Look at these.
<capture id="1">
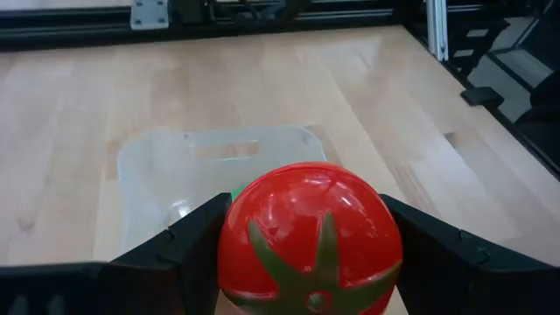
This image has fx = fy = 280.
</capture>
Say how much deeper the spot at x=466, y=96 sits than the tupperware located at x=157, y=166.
From the camera, the spot at x=466, y=96 is more distant than the tupperware located at x=157, y=166 by 10.1 cm.
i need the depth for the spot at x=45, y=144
The spot at x=45, y=144 is at a depth of 28.0 cm.
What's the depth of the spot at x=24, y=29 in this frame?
Relative to the camera, the spot at x=24, y=29 sits at a depth of 36.3 cm.
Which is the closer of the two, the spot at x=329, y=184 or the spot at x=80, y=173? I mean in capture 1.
From the camera's viewpoint, the closer of the spot at x=329, y=184 and the spot at x=80, y=173 is the spot at x=329, y=184.
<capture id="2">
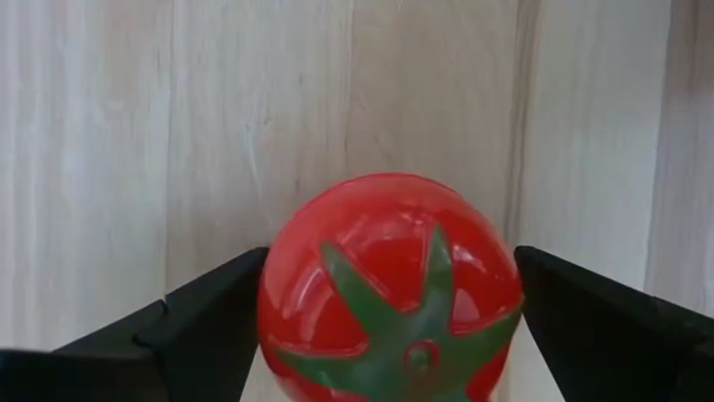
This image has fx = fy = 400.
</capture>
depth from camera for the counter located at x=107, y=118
The distance between the lens and the counter located at x=107, y=118 is 10.1 cm.
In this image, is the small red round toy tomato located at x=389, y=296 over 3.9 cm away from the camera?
yes
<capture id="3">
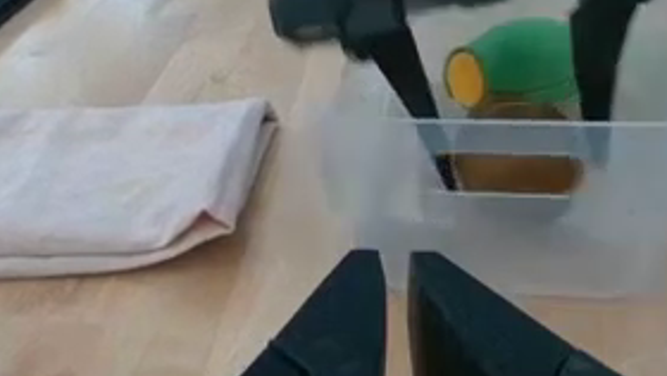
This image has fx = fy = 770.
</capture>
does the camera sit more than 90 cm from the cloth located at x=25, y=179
no
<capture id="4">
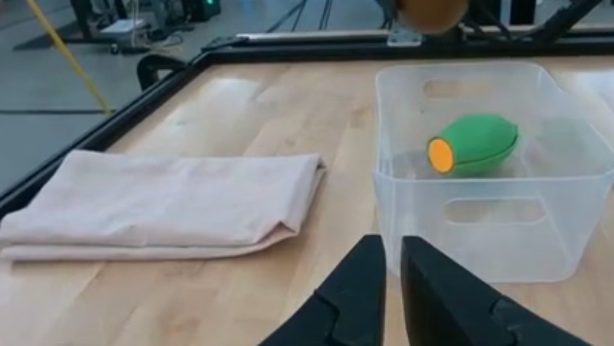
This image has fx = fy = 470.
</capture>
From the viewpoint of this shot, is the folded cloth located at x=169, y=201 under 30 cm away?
no
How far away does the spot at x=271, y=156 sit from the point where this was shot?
The camera depth at the spot at x=271, y=156 is 46.1 cm.
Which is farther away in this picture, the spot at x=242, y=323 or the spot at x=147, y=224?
From the camera's viewpoint, the farther of the spot at x=242, y=323 and the spot at x=147, y=224 is the spot at x=147, y=224.
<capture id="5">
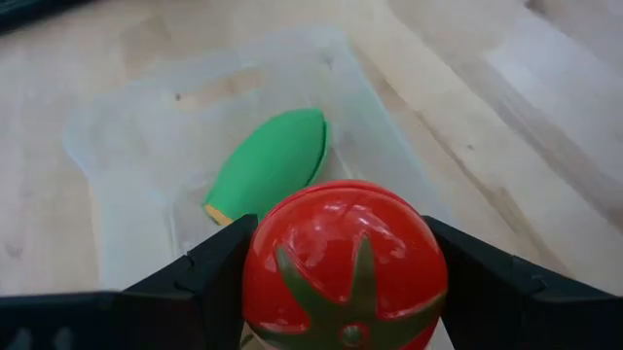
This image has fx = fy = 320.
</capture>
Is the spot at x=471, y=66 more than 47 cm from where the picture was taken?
no
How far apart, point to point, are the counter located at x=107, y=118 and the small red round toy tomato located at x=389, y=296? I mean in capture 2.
distance from the counter located at x=107, y=118 to the small red round toy tomato located at x=389, y=296 is roughly 8.4 cm
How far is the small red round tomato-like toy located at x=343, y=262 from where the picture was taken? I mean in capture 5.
The distance from the camera to the small red round tomato-like toy located at x=343, y=262 is 6.8 cm.
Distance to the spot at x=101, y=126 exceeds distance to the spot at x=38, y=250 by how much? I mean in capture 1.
Measured from the camera, the spot at x=101, y=126 sits behind the spot at x=38, y=250 by 8.0 cm.
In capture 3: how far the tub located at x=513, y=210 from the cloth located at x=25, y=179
As the crow flies, the tub located at x=513, y=210 to the cloth located at x=25, y=179 is 23.5 cm.
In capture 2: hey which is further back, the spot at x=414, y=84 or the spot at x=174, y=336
In terms of distance to the camera, between the spot at x=414, y=84 and the spot at x=174, y=336 the larger belongs to the spot at x=414, y=84.
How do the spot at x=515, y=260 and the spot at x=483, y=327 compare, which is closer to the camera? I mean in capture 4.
Checking the spot at x=515, y=260 against the spot at x=483, y=327, the one with less depth is the spot at x=483, y=327.
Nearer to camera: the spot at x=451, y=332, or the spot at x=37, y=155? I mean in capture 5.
In the comparison between the spot at x=451, y=332 and the spot at x=37, y=155, the closer to the camera is the spot at x=451, y=332.
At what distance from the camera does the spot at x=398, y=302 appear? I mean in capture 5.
The spot at x=398, y=302 appears at a camera distance of 6.8 cm.
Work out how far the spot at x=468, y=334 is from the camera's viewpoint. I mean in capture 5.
The spot at x=468, y=334 sits 7.8 cm from the camera.
